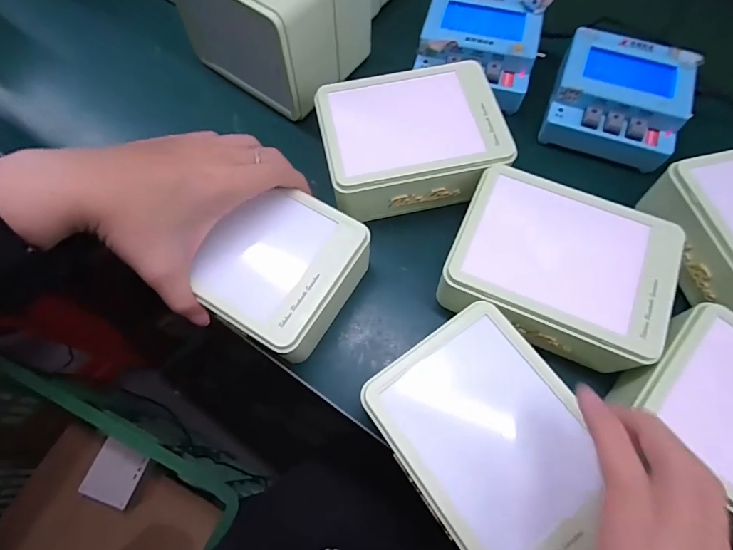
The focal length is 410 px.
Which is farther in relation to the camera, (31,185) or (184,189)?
(184,189)

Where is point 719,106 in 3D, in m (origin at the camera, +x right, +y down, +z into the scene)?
(0.334, -0.160, 0.390)

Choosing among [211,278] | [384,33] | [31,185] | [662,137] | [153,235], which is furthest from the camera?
[384,33]

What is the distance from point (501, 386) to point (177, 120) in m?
0.46

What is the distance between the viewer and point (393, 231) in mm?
337

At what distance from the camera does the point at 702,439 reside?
1.110 ft

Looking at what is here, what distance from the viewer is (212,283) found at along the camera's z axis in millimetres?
266

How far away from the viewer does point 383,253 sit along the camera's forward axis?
0.33 meters

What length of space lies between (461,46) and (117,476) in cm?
86.4

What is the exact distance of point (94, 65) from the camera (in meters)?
0.48

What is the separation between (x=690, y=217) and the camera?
0.950 ft

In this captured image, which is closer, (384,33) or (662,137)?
(662,137)

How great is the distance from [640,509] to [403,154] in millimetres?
252

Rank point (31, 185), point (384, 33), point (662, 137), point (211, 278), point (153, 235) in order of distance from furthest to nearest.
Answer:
point (384, 33) > point (662, 137) > point (211, 278) > point (153, 235) > point (31, 185)

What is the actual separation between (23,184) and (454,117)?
0.914 feet

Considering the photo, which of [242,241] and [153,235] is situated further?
[242,241]

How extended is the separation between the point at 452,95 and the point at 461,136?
0.04m

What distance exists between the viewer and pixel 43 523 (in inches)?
29.75

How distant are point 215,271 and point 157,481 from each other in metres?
0.74

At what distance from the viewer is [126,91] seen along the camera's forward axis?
484 mm

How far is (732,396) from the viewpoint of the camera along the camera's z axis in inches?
12.36

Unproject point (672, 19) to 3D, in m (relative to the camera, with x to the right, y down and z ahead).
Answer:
(0.349, -0.291, 0.469)

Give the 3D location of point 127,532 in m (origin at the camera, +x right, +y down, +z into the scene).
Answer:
(-0.450, 0.484, 0.772)
